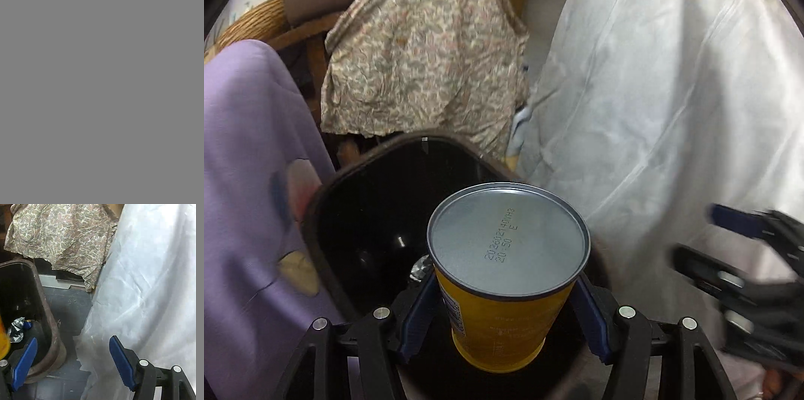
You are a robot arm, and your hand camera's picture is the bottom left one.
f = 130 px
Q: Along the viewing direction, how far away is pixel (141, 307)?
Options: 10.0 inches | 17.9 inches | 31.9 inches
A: 10.0 inches
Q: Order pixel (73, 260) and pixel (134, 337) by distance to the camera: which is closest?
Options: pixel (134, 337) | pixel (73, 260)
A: pixel (134, 337)
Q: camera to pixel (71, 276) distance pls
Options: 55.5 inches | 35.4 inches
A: 35.4 inches
